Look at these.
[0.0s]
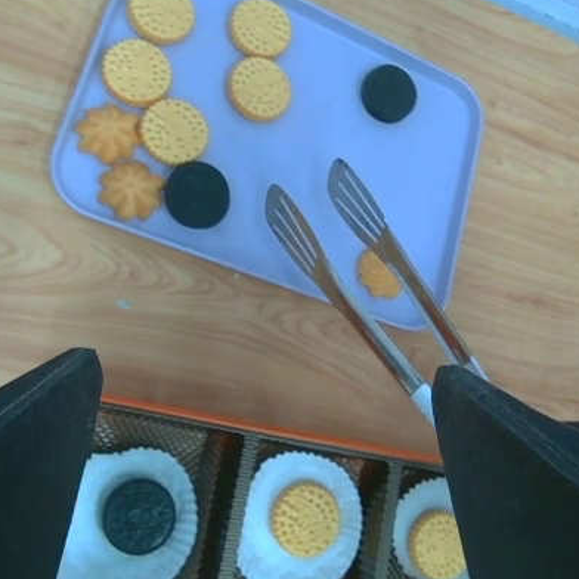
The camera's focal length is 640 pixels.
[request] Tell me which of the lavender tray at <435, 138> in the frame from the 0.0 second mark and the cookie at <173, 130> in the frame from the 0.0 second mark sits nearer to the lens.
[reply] the cookie
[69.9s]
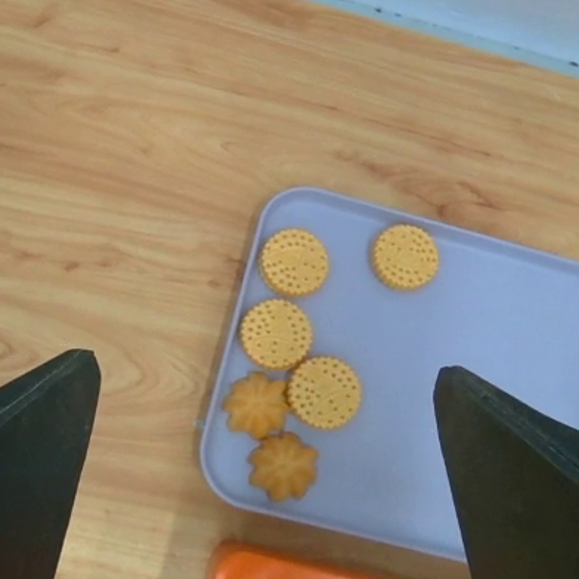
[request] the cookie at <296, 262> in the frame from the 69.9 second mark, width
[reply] approximately 1.9 in
